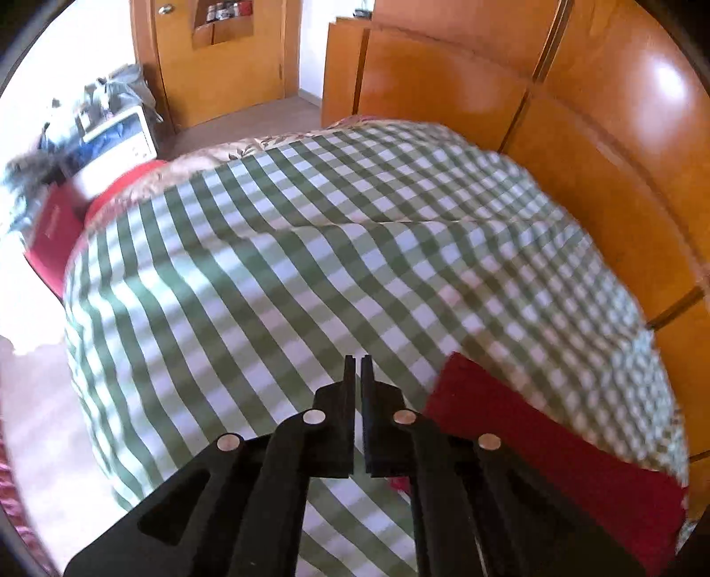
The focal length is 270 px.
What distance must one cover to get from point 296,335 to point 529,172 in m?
0.36

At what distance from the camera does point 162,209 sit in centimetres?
17.5

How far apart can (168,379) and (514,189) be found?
0.36 metres

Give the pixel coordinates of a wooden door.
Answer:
(222, 57)

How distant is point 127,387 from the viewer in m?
0.11

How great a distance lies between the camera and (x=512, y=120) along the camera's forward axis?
0.27m

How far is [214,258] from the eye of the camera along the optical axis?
16.3cm

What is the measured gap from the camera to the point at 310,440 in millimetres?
71

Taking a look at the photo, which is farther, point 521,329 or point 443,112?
point 443,112

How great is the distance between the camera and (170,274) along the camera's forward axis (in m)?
0.15

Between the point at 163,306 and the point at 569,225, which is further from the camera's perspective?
the point at 569,225

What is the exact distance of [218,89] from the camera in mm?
1041

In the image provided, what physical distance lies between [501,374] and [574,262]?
17.4cm

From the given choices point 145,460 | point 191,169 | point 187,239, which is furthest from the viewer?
point 191,169

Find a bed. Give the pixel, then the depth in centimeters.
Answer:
(309, 266), 17.2 centimeters

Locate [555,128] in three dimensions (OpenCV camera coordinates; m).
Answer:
(0.263, -0.220, 0.224)

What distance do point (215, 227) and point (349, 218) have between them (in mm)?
101

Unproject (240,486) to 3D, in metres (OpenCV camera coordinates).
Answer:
(-0.029, 0.049, 0.055)

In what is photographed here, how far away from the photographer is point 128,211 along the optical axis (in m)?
0.17
